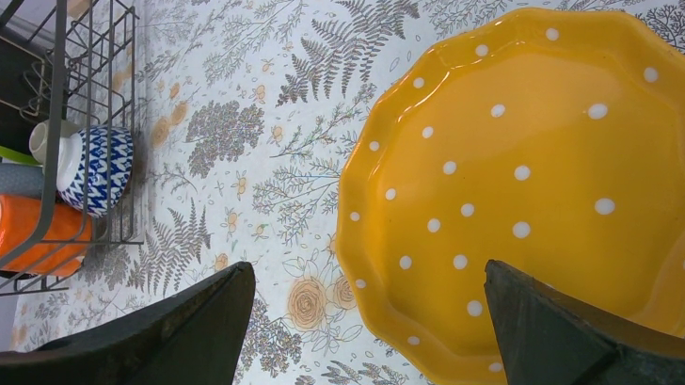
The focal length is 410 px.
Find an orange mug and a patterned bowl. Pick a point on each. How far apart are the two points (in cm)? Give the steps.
Orange mug: pixel (7, 218), depth ≈ 44.0 cm
Patterned bowl: pixel (107, 182), depth ≈ 45.1 cm
Gap in the image plane ≈ 11.1 cm
Depth gap = 45.1 − 44.0 = 1.1 cm
Straight-line distance = √(gap in the image plane² + depth gap²) = √(11.1² + 1.1²) = 11.2 cm
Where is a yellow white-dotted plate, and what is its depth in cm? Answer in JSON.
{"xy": [542, 160], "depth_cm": 20.3}
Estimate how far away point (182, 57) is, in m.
0.510
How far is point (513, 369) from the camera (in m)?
0.121
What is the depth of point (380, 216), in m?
0.256
